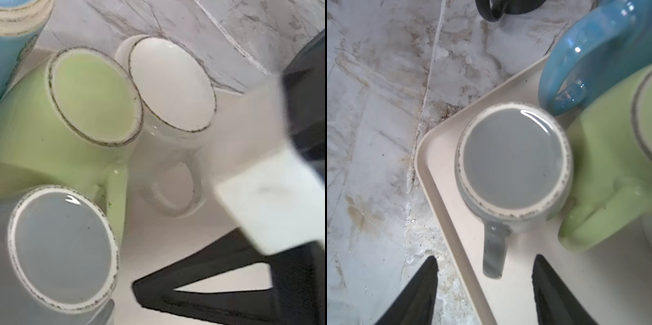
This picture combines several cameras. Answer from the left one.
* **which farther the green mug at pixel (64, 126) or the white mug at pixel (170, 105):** the white mug
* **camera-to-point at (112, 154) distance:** 0.217m
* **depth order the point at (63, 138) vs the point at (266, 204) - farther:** the point at (63, 138)
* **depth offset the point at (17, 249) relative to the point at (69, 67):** -0.058m
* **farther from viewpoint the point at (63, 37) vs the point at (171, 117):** the point at (63, 37)
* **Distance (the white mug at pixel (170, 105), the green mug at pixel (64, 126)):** 0.100m
